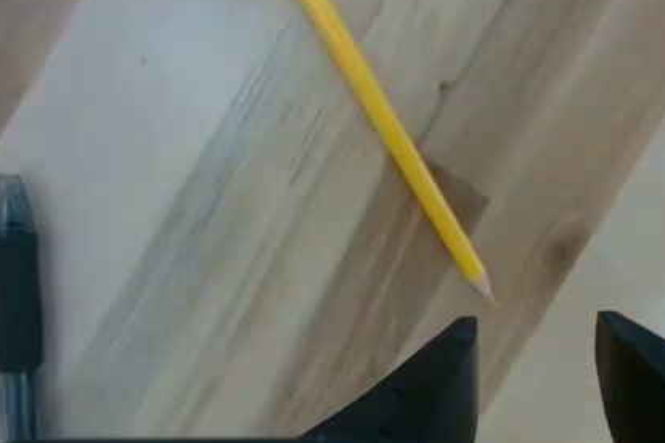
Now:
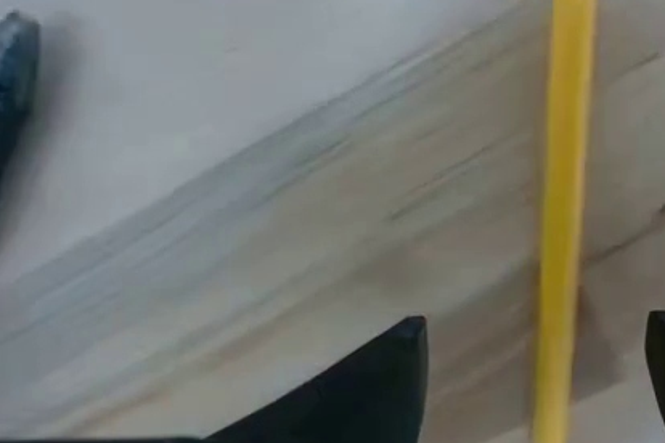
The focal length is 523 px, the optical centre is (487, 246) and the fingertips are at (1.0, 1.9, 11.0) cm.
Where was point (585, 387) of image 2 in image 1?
[469, 222]
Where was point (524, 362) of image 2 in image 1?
[425, 225]
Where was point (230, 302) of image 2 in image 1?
[229, 286]
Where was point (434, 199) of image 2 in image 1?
[310, 155]
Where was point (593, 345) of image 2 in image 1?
[455, 189]
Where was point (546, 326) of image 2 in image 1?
[422, 198]
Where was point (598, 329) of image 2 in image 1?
[452, 178]
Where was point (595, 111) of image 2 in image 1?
[367, 55]
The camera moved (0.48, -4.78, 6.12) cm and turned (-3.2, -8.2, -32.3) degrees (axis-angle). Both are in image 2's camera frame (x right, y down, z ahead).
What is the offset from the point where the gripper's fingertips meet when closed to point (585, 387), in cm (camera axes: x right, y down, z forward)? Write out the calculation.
Same point in image 1: (469, 222)
Lens distortion: small
With the camera's turn undone = (469, 222) rotated by (3.2, 8.2, 32.3) degrees = (564, 209)
Parallax in y = 209 − 387 = -178 px
Pixels from centre = 209 − 246 = -37 px
Depth = (focal length × move down − pixels from centre × move ahead) ÷ parallax = (523 × (-4.78) − (-37) × 6.12) ÷ (-178) = (-2499.94 − (-226.44)) ÷ (-178) = -2273.5 ÷ (-178) = 12.8 cm
Right of the camera = (x − centre x) × depth ÷ focal length = (585 − 487) × 12.8 ÷ 523 = 2.4 cm
Down from the camera = (y − centre y) × depth ÷ focal length = (387 − 246) × 12.8 ÷ 523 = 3.5 cm
Offset = (right, down, depth) − fingertips = (2.4, 3.5, 12.8) − (1.0, 1.9, 11.0) = (1.4, 1.6, 1.8) cm
If I closed now, would that point be between the fingertips? no
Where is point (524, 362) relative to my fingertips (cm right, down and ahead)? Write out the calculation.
Same point in image 1: (425, 225)
Lens distortion: small
With the camera's turn undone = (425, 225) rotated by (3.2, 8.2, 32.3) degrees = (525, 188)
Parallax in y = 188 − 362 = -174 px
Pixels from centre = 188 − 246 = -58 px
Depth = (focal length × move down − pixels from centre × move ahead) ÷ parallax = (523 × (-4.78) − (-58) × 6.12) ÷ (-174) = (-2499.94 − (-354.96)) ÷ (-174) = -2144.98 ÷ (-174) = 12.3 cm
Right of the camera = (x − centre x) × depth ÷ focal length = (524 − 487) × 12.3 ÷ 523 = 0.9 cm
Down from the camera = (y − centre y) × depth ÷ focal length = (362 − 246) × 12.3 ÷ 523 = 2.7 cm
Offset = (right, down, depth) − fingertips = (0.9, 2.7, 12.3) − (1.0, 1.9, 11.0) = (-0.1, 0.8, 1.3) cm
If I closed now, would that point be between the fingertips? maybe
